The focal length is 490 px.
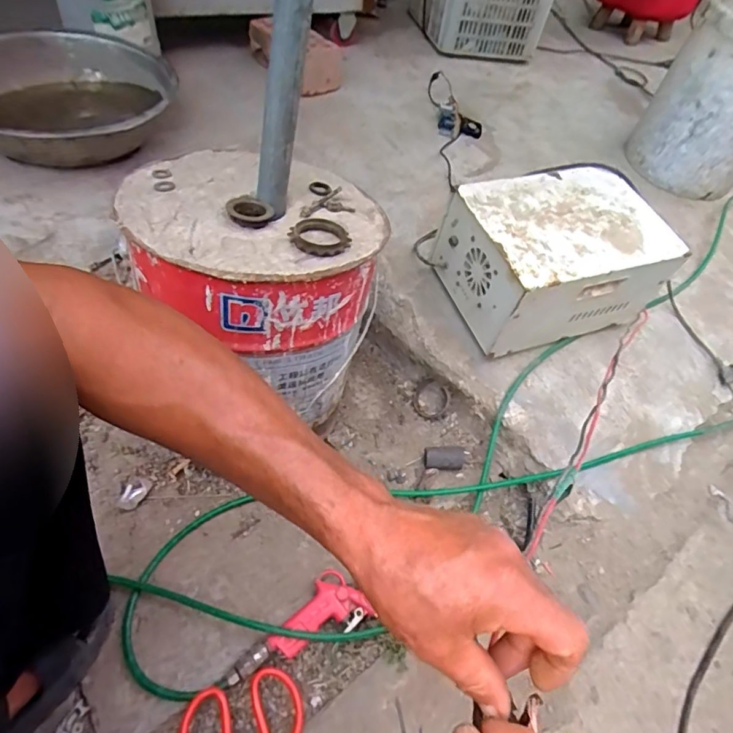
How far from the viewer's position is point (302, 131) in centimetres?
96.8

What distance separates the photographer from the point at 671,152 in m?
1.061

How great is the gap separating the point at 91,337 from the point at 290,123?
29.1cm

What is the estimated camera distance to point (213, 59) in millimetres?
1113

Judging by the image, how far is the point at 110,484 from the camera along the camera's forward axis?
2.241 ft

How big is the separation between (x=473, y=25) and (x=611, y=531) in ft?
4.155

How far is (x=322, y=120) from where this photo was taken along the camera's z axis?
102.1cm

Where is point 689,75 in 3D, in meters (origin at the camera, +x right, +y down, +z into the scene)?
(0.637, -0.575, 0.969)

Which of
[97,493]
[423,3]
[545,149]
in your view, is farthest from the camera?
[423,3]

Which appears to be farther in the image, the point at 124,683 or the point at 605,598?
the point at 605,598

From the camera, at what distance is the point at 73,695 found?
20.38 inches

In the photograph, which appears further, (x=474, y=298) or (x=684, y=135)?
(x=684, y=135)

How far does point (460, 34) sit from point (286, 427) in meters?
1.355

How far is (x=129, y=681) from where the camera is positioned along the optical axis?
20.75 inches

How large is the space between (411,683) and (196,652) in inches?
9.47

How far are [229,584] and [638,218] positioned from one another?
30.11 inches

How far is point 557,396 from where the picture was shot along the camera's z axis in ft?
2.468

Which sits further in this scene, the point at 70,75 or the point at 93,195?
the point at 70,75

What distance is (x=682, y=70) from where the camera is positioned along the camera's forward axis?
3.220 feet

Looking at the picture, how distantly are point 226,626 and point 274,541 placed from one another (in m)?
0.110

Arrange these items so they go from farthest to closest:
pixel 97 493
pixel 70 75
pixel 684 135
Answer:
pixel 684 135 > pixel 70 75 > pixel 97 493

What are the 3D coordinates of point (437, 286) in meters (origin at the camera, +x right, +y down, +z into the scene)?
(0.120, -0.136, 0.832)

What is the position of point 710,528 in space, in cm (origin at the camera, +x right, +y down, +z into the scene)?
(47.6, 22.5, 68.0)
